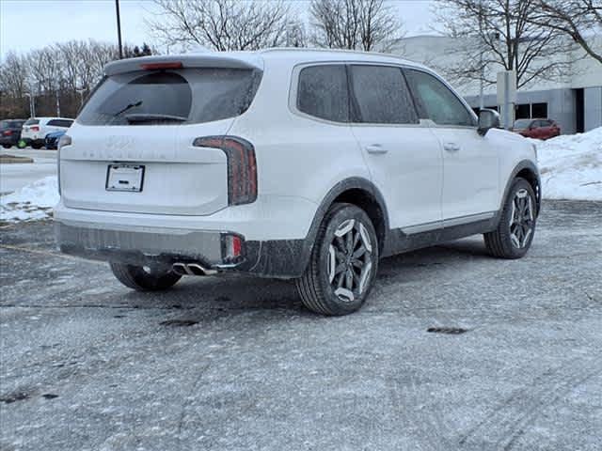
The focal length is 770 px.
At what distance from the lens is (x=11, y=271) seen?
7398 mm

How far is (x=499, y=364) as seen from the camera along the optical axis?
160 inches

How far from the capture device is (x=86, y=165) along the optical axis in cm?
503

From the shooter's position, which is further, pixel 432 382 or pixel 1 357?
pixel 1 357

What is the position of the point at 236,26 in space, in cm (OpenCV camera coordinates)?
(-301, -930, 3606)

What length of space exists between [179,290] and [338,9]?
38.6m

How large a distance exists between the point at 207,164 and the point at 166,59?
83cm

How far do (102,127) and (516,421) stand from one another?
10.3 ft

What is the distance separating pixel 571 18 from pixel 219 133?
22.0 meters

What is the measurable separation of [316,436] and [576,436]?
1.06 metres

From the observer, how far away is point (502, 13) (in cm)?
2562

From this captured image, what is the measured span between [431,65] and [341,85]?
48940 millimetres

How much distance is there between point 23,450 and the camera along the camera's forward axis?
3.27 m

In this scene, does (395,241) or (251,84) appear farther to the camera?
(395,241)

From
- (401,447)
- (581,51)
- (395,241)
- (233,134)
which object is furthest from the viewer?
(581,51)

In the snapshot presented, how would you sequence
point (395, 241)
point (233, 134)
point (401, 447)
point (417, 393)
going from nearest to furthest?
point (401, 447) < point (417, 393) < point (233, 134) < point (395, 241)

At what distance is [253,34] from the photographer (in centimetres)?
3659

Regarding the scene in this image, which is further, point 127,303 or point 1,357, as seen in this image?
point 127,303

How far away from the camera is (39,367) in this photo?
4.35 meters

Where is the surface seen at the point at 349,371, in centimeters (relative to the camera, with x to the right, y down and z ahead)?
(25, 76, 401)

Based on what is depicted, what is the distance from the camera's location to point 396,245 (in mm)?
5641

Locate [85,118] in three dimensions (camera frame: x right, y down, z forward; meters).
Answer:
(-1.45, -0.72, 5.20)

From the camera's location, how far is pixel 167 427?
339 cm
